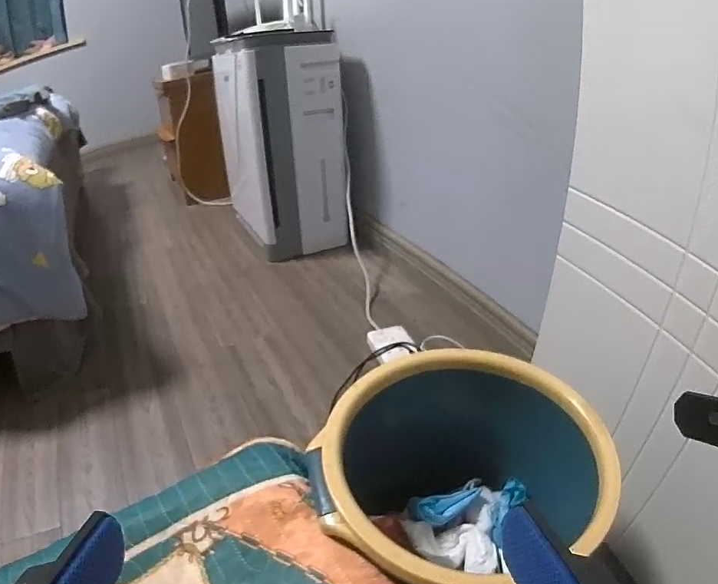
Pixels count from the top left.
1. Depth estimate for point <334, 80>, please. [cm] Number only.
109
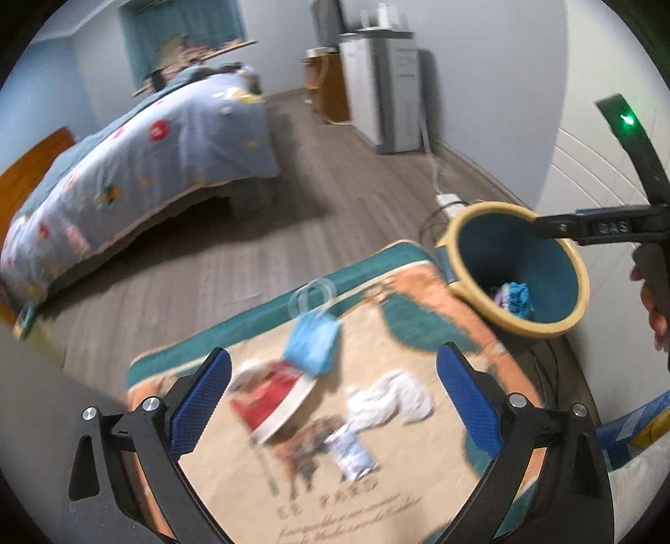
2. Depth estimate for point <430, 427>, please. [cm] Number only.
22
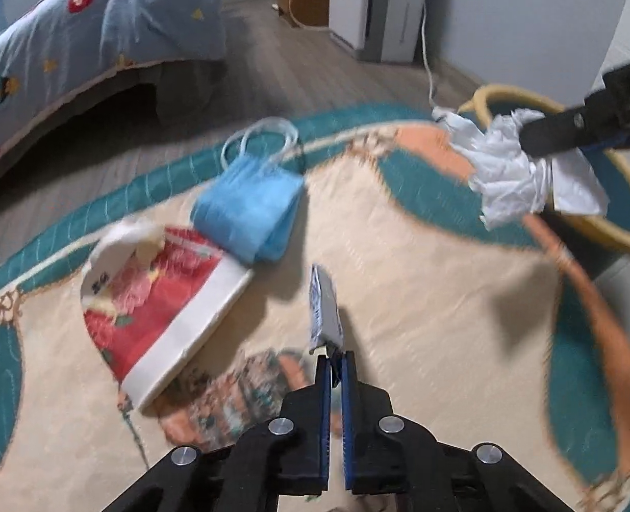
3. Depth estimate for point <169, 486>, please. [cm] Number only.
5
